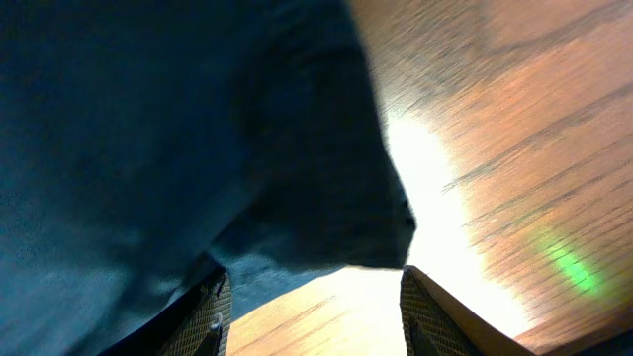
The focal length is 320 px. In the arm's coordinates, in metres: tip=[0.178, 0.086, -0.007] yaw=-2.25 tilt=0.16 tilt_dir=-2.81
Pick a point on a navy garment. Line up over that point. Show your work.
Navy garment: pixel (194, 159)
Where the gripper would land: (309, 276)
Gap right in the picture ≈ -0.027 m
Gap up in the picture ≈ 0.043 m
Picture right, in the arm's axes = (cos(yaw), sin(yaw)) = (cos(-2.25), sin(-2.25)) = (-0.628, -0.778)
Picture up, in the arm's axes = (-sin(yaw), cos(yaw)) = (0.778, -0.628)
Move = gap right * picture right + gap up * picture up = -0.027 * (-0.628, -0.778) + 0.043 * (0.778, -0.628) = (0.050, -0.006) m
Target = tip + move = (0.178, 0.086) + (0.050, -0.006) = (0.228, 0.080) m
Length of the move = sqrt(0.050^2 + (-0.006)^2) = 0.050 m
Lined up before moving (within 0.02 m)? 0.050 >= 0.02, so no
